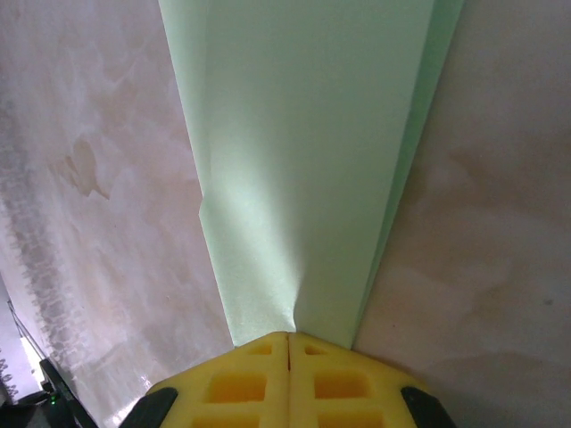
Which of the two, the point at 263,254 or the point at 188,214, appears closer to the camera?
the point at 263,254

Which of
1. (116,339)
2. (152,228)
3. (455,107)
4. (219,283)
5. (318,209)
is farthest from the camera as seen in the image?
(116,339)

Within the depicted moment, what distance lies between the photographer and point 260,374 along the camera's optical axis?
0.070 meters

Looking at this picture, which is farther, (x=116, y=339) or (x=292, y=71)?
(x=116, y=339)

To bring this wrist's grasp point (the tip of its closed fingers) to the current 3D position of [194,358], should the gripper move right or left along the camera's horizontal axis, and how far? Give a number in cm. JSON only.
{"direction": "left", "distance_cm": 3.7}

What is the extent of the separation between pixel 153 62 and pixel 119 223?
0.259 feet

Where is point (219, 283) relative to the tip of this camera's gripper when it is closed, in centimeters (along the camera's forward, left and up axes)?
(1.6, 2.1, 1.5)

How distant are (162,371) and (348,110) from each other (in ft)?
0.532

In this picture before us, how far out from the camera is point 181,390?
0.063 m

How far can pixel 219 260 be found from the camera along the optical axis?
105mm

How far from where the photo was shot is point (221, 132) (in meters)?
0.087

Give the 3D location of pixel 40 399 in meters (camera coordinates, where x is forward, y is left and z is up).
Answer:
(0.430, 0.303, -0.225)

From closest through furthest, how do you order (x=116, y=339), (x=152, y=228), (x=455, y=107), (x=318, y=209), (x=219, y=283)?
1. (x=455, y=107)
2. (x=318, y=209)
3. (x=219, y=283)
4. (x=152, y=228)
5. (x=116, y=339)

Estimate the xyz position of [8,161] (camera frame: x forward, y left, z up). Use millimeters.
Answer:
(270, 216, 44)

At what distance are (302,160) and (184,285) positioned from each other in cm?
7.7

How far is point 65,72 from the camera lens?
0.143 meters

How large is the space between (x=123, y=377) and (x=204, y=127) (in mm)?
205

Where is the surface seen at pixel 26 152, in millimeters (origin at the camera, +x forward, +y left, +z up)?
(224, 167, 42)

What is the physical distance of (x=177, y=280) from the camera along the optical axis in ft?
0.424

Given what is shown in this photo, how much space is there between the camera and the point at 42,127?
0.185 meters

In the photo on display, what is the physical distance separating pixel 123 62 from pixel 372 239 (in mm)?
95

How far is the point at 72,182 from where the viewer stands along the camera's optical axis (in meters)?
0.178

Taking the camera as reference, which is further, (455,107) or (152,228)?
(152,228)

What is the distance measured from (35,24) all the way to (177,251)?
0.120 m

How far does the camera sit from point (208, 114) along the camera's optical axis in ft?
0.289

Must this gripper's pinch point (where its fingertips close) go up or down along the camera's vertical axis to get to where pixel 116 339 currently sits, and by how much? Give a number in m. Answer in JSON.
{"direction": "down", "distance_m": 0.038}

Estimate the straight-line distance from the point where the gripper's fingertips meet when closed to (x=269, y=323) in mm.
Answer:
9
